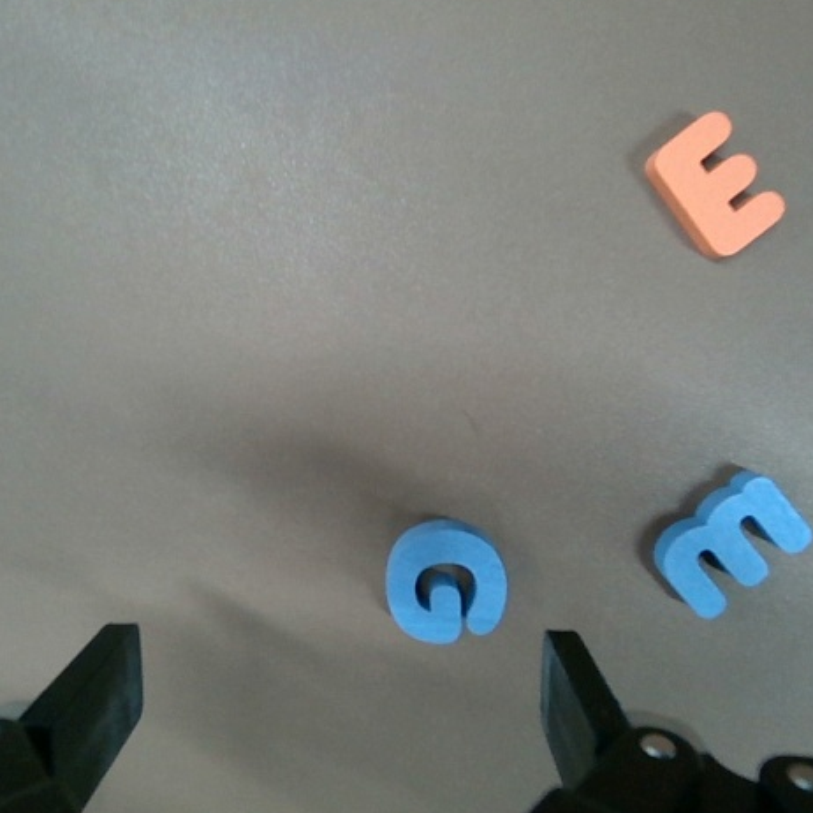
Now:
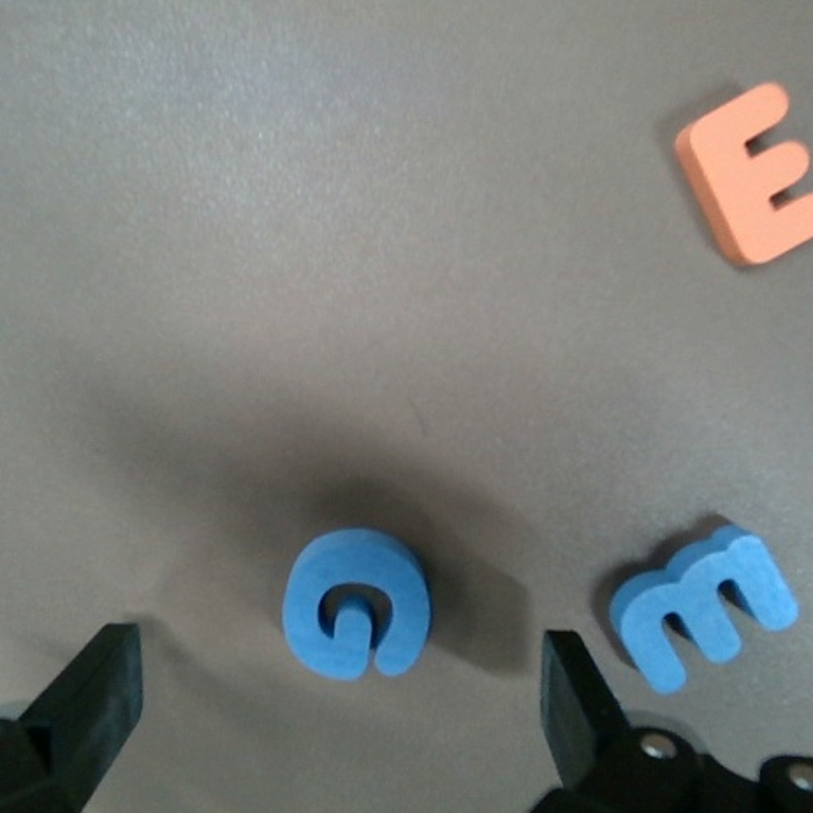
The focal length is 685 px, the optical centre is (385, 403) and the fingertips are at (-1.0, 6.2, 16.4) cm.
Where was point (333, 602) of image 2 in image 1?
[426, 581]
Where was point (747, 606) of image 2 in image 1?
[767, 536]
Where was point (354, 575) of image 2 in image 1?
[441, 557]
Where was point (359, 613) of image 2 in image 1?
[449, 587]
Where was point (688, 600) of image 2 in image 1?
[717, 538]
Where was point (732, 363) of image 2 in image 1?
[723, 337]
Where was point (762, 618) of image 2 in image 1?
[782, 544]
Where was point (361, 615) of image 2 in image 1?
[451, 588]
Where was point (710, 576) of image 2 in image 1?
[732, 515]
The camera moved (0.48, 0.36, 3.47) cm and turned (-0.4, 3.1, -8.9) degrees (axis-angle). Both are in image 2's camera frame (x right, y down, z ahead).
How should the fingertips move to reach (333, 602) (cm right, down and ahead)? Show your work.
Same point in image 1: (426, 581)
Lens distortion: small
With the camera's turn undone = (426, 581) rotated by (0.4, -3.1, 8.9) degrees = (361, 577)
Disparity in x = 361 - 333 = 28 px
Pixels from centre = 361 - 385 = -24 px
Depth = (focal length · move right - pixels from centre · move ahead) / disparity = (685 · 0.48 - (-24) · 3.47) / 28 = (328.8 - (-83.28)) / 28 = 412.08 / 28 = 14.7 cm
Right of the camera = (x - centre x) · depth / focal length = (333 - 385) · 14.7 / 685 = -1.1 cm
Down from the camera = (y - centre y) · depth / focal length = (602 - 403) · 14.7 / 685 = 4.3 cm
From the fingertips = (right, down, depth) - fingertips = (-1.1, 4.3, 14.7) - (-1.0, 6.2, 16.4) = (-0.1, -1.9, -1.7) cm
Would the fingertips close on that exact spot? no
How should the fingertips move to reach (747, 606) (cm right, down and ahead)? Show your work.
Same point in image 1: (767, 536)
Lens distortion: small
With the camera's turn undone = (767, 536) rotated by (0.4, -3.1, 8.9) degrees = (696, 581)
Disparity in x = 696 - 747 = -51 px
Pixels from centre = 696 - 385 = 311 px
Depth = (focal length · move right - pixels from centre · move ahead) / disparity = (685 · 0.48 - 311 · 3.47) / (-51) = (328.8 - 1079.17) / (-51) = -750.37 / (-51) = 14.7 cm
Right of the camera = (x - centre x) · depth / focal length = (747 - 385) · 14.7 / 685 = 7.8 cm
Down from the camera = (y - centre y) · depth / focal length = (606 - 403) · 14.7 / 685 = 4.4 cm
From the fingertips = (right, down, depth) - fingertips = (7.8, 4.4, 14.7) - (-1.0, 6.2, 16.4) = (8.8, -1.8, -1.7) cm
Would the fingertips close on that exact spot? no
